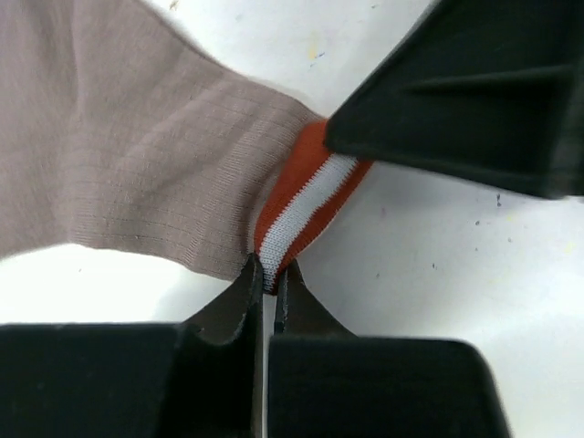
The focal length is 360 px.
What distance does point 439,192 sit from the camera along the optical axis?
0.17 metres

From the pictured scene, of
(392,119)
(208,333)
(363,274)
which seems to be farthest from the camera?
(363,274)

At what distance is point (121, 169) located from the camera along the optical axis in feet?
0.45

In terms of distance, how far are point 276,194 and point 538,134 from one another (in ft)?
0.28

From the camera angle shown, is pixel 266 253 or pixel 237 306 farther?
pixel 266 253

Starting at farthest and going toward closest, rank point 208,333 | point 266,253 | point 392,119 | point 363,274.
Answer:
point 363,274
point 266,253
point 392,119
point 208,333

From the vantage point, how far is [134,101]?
5.51 inches

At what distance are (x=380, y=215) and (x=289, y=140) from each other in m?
0.06

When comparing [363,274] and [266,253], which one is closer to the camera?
[266,253]

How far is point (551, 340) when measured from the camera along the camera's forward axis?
19.4cm

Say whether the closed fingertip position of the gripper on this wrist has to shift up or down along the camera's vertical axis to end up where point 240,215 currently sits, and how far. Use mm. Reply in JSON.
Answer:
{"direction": "up", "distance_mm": 20}

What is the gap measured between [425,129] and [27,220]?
147 millimetres

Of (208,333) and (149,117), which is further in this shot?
(149,117)

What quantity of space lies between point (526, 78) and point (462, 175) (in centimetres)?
2.4

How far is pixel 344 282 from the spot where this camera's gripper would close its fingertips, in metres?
0.04

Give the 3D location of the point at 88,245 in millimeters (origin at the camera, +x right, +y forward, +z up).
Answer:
(-79, 138, -9)

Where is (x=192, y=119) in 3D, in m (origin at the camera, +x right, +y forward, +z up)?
(-0.039, 0.141, 0.040)

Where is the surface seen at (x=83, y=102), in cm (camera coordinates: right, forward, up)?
(-8.0, 13.7, 4.6)

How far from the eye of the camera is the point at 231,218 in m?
0.14

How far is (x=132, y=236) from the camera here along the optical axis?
0.466ft

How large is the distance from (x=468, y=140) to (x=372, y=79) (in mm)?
38

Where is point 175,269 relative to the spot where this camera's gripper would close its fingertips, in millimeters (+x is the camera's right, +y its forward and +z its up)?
(-43, 1, -3)

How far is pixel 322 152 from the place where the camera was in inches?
5.32

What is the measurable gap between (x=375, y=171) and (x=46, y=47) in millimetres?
140

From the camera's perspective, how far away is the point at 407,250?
0.17m

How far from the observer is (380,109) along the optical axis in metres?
0.11

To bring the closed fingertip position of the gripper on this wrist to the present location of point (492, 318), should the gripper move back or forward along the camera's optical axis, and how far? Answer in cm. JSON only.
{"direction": "forward", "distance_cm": 3.5}
